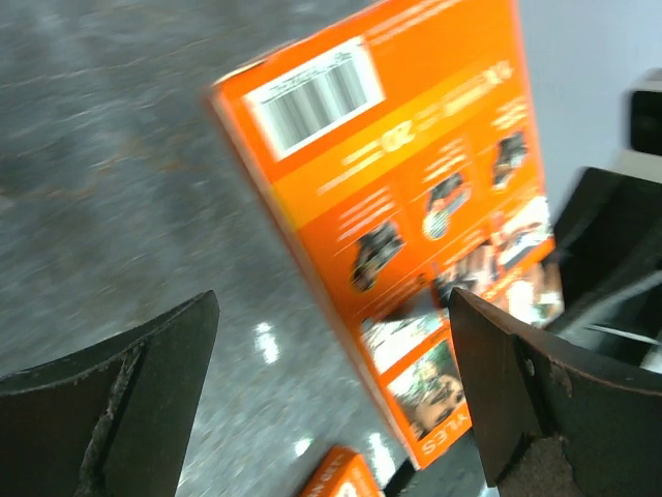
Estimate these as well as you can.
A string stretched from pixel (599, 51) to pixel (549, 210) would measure 25.5 cm.
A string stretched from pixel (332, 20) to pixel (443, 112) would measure 26.5 cm.
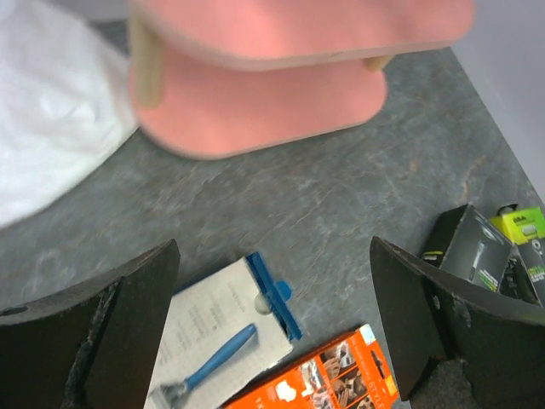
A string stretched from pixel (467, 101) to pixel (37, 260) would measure 74.4 cm.
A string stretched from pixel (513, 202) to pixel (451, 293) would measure 65.8 cm.
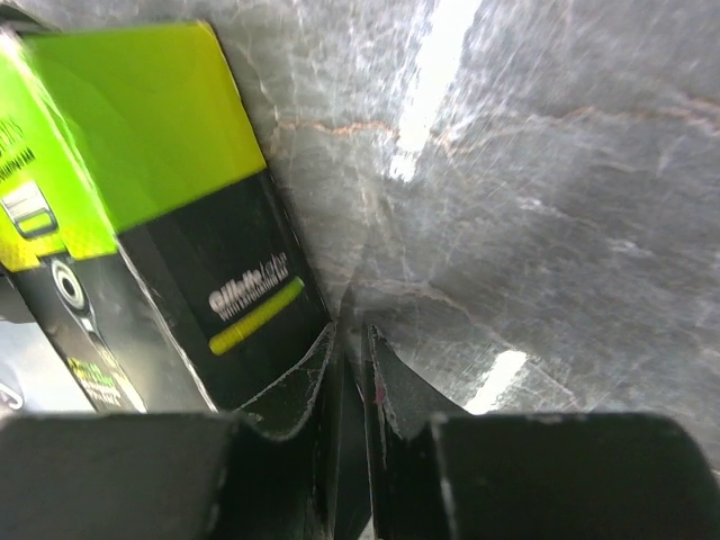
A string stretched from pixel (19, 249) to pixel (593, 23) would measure 16.8 cm.
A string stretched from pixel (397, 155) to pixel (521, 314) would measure 5.4 cm.
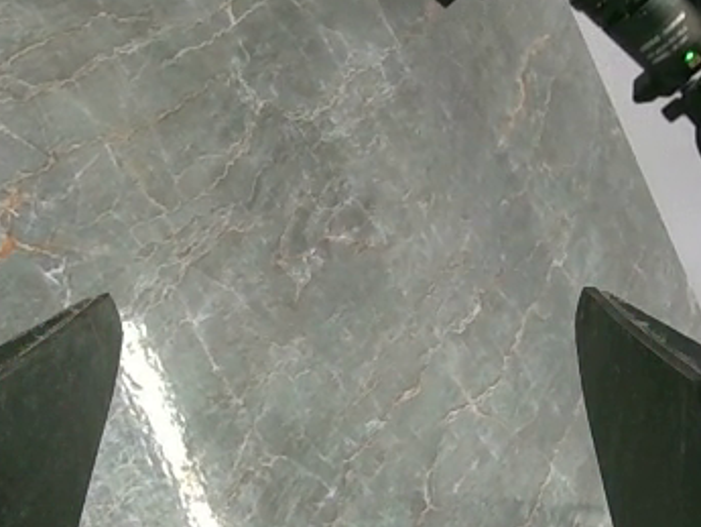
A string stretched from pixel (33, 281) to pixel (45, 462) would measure 17.2 cm.
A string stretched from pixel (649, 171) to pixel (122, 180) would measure 59.5 cm.
